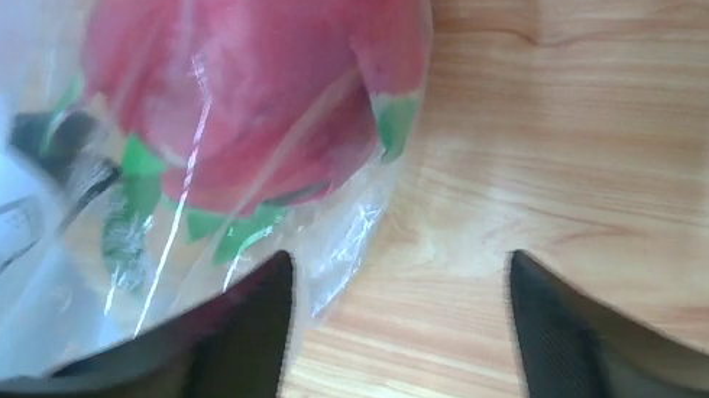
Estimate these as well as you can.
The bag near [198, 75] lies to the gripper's left.
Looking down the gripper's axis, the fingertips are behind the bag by 3.6 centimeters.
